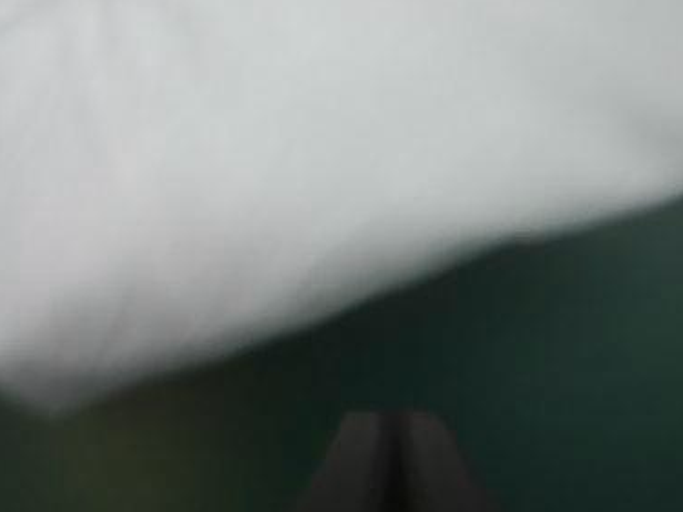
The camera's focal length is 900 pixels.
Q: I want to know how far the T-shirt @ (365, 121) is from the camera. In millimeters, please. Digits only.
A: 219
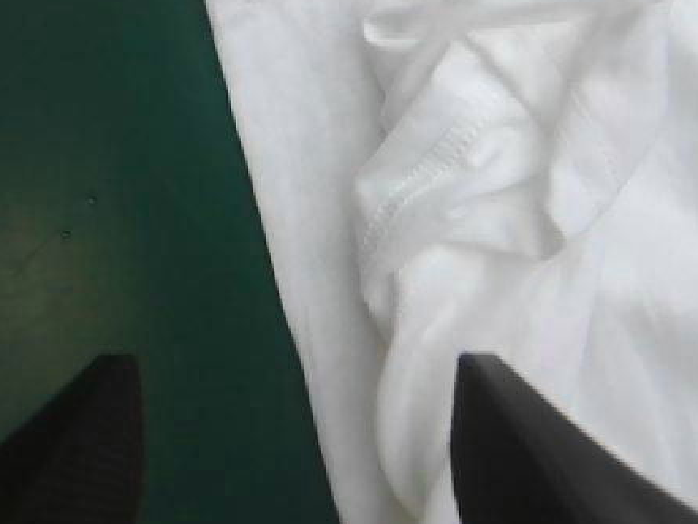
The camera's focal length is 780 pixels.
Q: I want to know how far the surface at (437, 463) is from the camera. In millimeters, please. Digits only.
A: 220
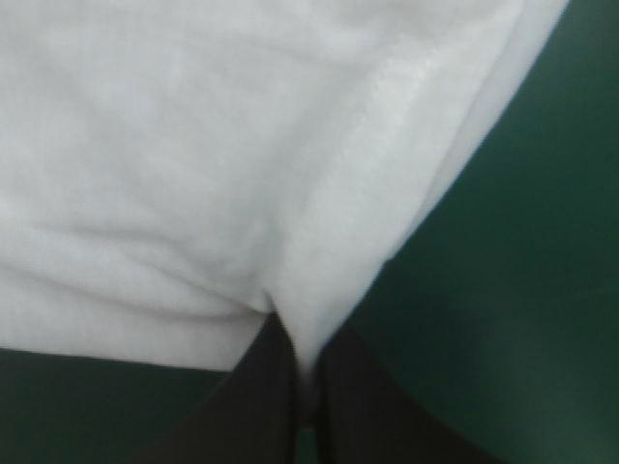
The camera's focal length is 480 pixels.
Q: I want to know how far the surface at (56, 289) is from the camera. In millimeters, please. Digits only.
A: 114
